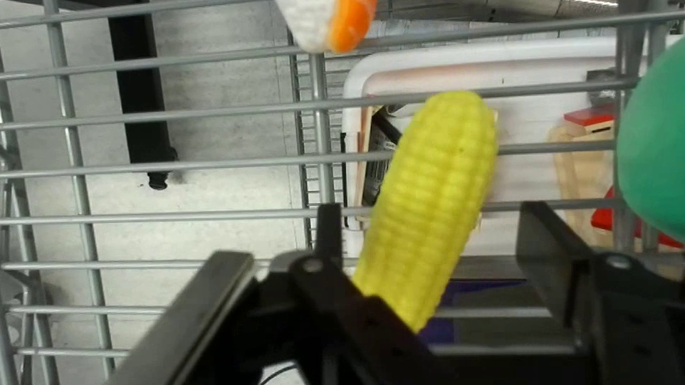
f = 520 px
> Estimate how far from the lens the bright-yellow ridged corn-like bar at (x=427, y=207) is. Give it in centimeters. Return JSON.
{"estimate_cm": 15.1}
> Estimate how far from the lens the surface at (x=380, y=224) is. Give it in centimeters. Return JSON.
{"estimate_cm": 16.0}
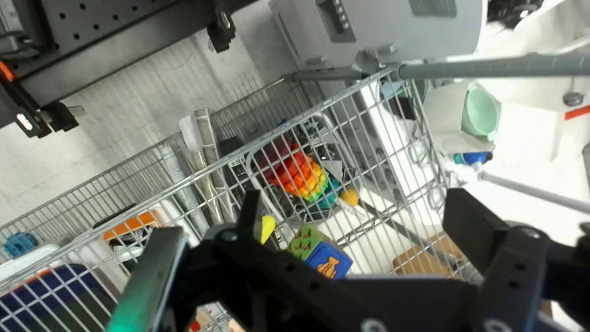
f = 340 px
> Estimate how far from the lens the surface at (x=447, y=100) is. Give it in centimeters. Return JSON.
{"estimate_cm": 87.3}
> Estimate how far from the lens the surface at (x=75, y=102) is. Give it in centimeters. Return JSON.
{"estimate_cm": 105.5}
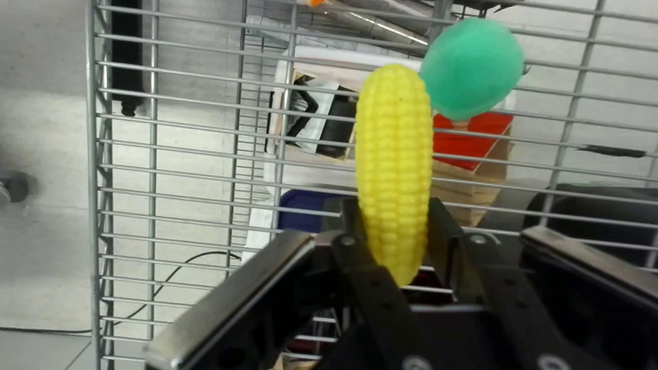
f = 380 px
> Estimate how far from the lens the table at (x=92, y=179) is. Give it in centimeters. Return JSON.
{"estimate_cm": 30.2}
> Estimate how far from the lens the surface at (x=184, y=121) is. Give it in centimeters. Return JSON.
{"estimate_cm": 97.9}
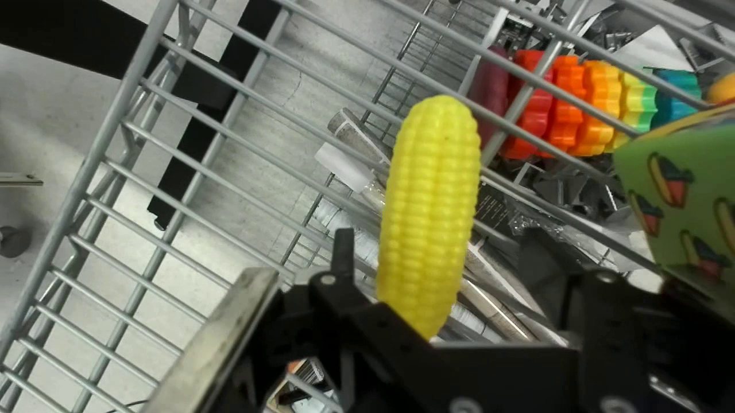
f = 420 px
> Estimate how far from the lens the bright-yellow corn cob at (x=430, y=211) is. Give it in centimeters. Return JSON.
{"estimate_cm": 14.7}
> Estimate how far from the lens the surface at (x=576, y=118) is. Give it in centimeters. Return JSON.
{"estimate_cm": 48.3}
